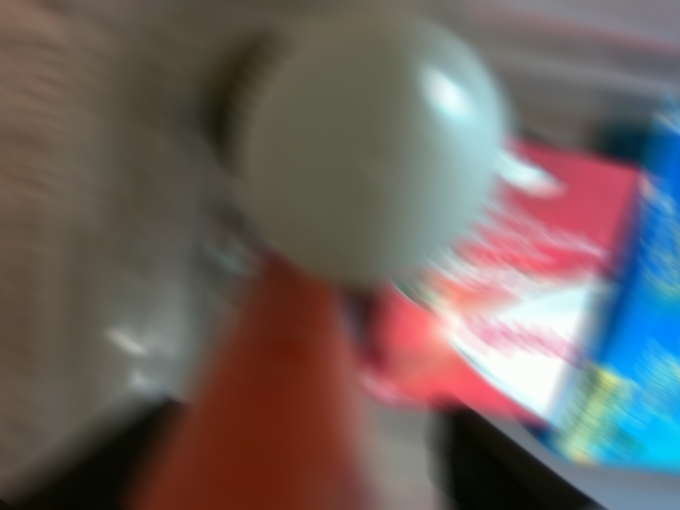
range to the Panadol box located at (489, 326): 14.7 centimetres
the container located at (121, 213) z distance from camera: 15.8 centimetres
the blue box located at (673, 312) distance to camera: 15.1 centimetres
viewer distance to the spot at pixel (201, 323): 17.3 centimetres
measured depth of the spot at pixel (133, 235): 16.1 centimetres
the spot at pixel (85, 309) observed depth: 16.6 centimetres
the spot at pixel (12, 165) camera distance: 14.9 centimetres
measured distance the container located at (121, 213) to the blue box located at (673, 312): 18.5 centimetres
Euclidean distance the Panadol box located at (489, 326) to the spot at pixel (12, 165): 16.7 centimetres
